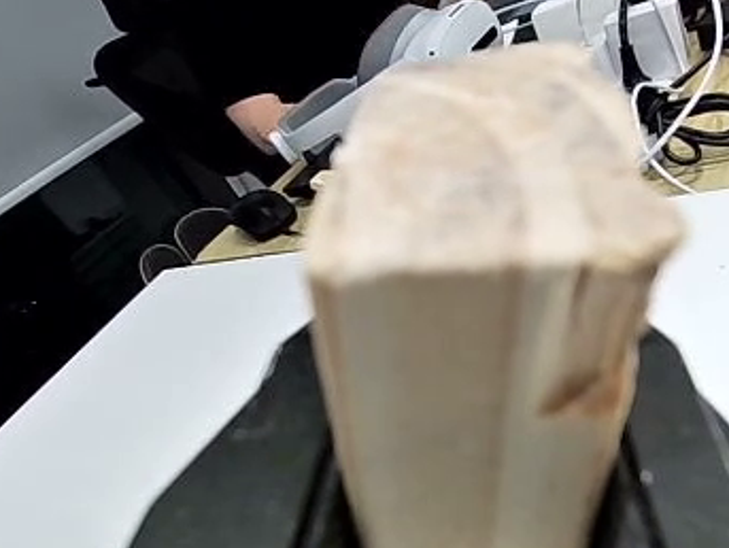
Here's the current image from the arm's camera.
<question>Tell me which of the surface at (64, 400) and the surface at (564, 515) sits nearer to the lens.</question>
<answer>surface at (564, 515)</answer>
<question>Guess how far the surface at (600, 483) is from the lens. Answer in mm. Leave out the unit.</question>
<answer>61</answer>
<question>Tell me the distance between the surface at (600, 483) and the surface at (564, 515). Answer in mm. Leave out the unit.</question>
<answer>5</answer>
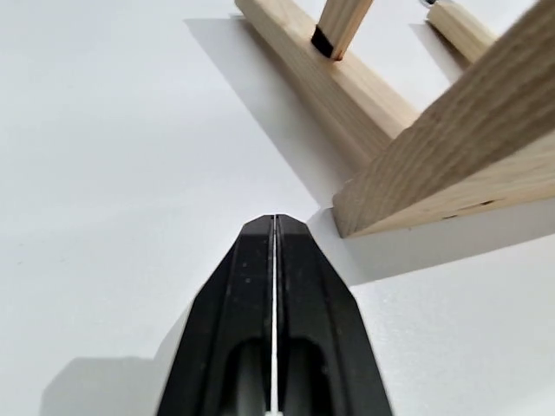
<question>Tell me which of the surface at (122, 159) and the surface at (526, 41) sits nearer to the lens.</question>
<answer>surface at (526, 41)</answer>
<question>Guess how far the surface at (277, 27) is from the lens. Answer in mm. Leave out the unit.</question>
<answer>166</answer>
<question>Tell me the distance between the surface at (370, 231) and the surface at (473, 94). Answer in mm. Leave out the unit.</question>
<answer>74</answer>
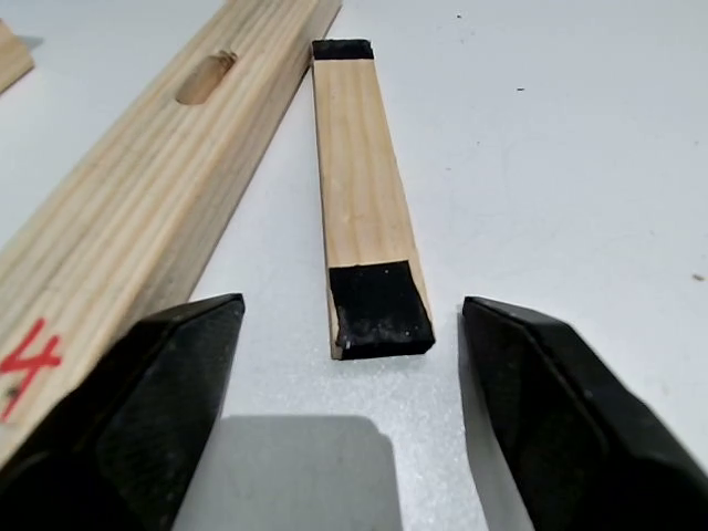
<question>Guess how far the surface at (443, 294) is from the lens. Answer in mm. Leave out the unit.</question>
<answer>106</answer>
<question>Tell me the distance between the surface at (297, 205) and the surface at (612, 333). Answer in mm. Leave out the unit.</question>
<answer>110</answer>
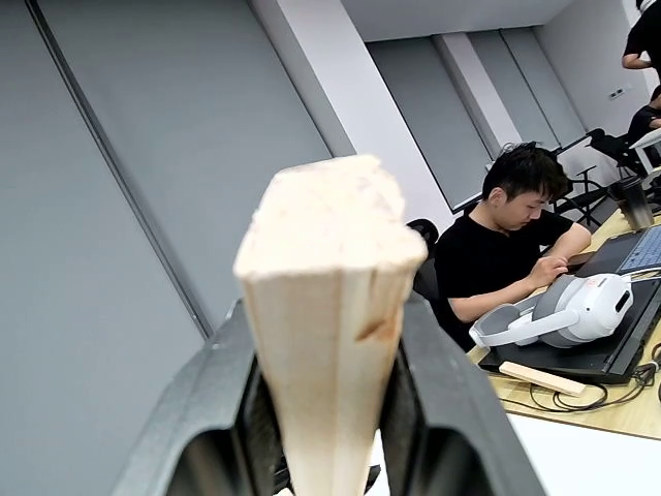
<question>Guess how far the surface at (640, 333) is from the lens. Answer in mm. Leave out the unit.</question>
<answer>528</answer>
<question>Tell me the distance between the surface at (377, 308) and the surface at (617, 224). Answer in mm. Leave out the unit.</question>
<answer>1536</answer>
